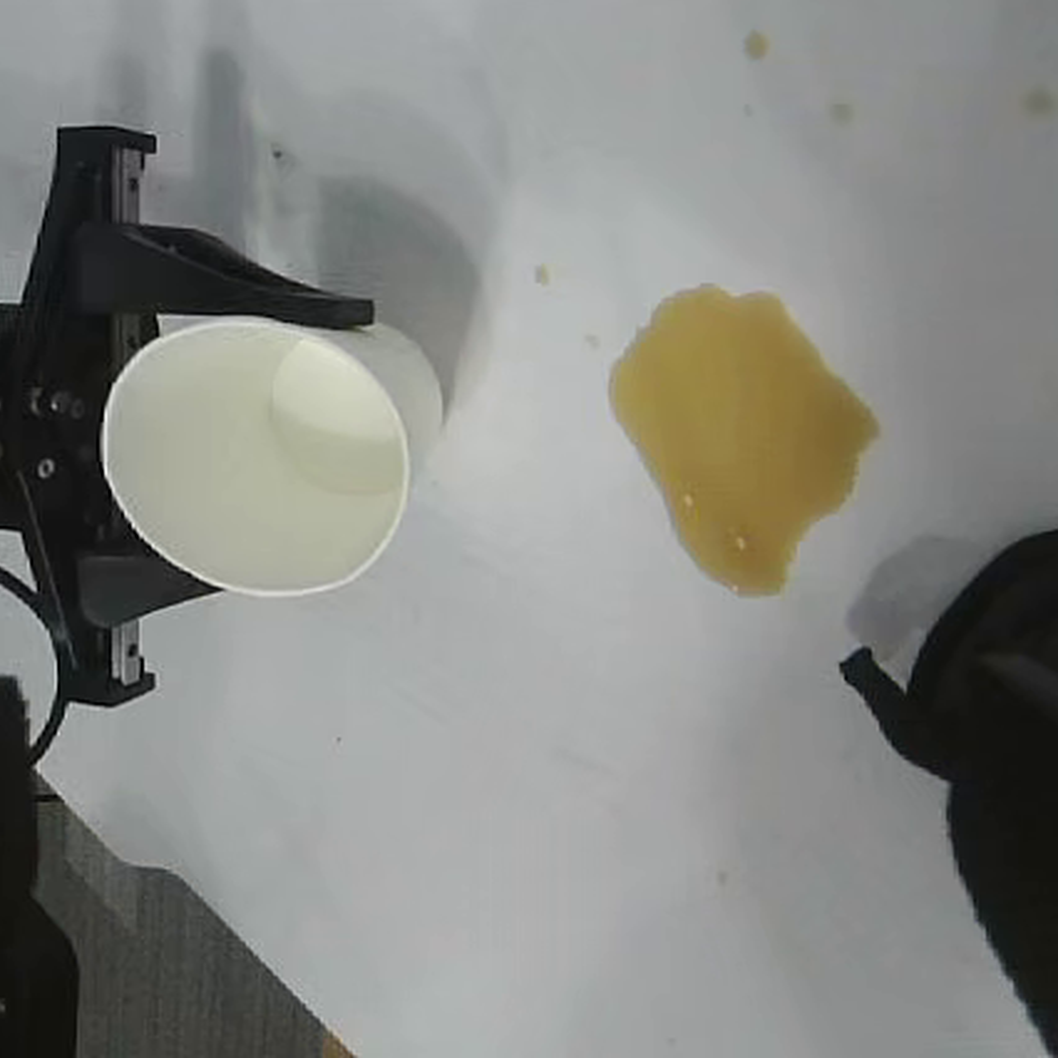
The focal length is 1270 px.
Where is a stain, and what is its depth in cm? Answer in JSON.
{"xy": [751, 438], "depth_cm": 30.1}
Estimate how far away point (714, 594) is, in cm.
31.5
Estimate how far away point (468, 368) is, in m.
0.36
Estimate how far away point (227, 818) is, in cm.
48.7
